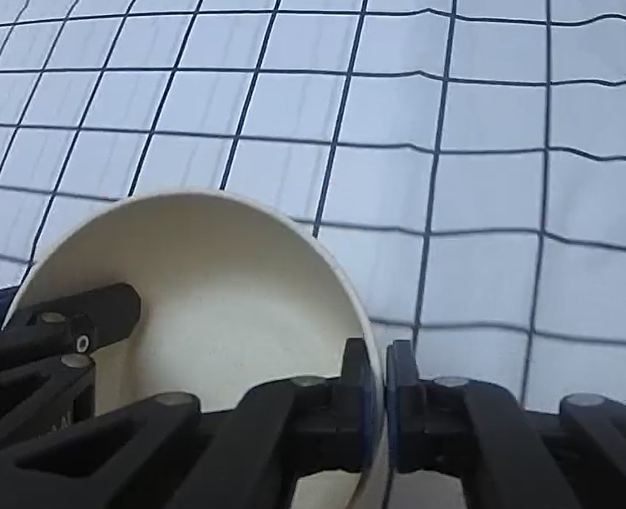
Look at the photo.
lens-to-pixel x=464, y=110 distance ... 26 centimetres
d(pixel x=483, y=362, pixel x=86, y=160) ... 22 centimetres
farther object (pixel x=483, y=362 | pixel x=66, y=341) ... Pixel x=483, y=362
pixel x=449, y=301 depth (from camera) ... 24 centimetres
camera proximity pixel x=539, y=120 vs pixel x=86, y=160 ... Pixel x=539, y=120
pixel x=534, y=260 camera range ... 23 centimetres
